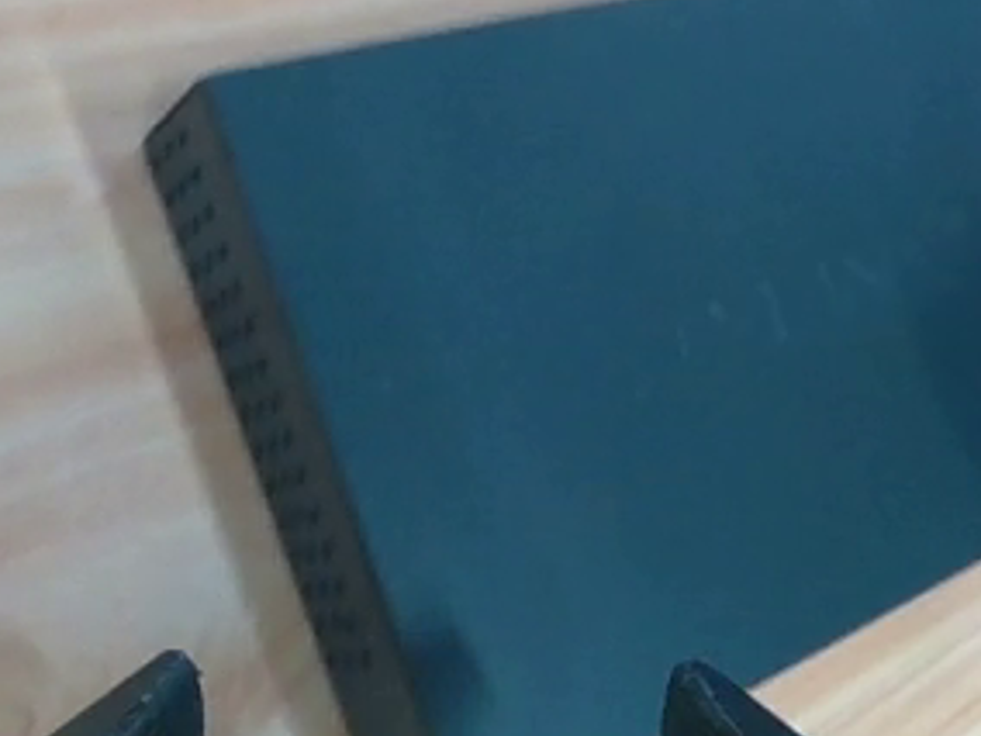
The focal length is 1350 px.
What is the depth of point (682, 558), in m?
0.187
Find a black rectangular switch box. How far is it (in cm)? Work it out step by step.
Position in the image: (658, 329)
Endpoints: (565, 10), (793, 659)
Size in the image = sqrt((793 - 565)**2 + (659 - 10)**2) = 688 px
Real size ~ 9.7 cm
Depth = focal length * real size / size in the image = 1350 * 9.7 / 688 = 19.0 cm
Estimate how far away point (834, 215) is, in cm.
20.7
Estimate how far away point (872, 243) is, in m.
0.211
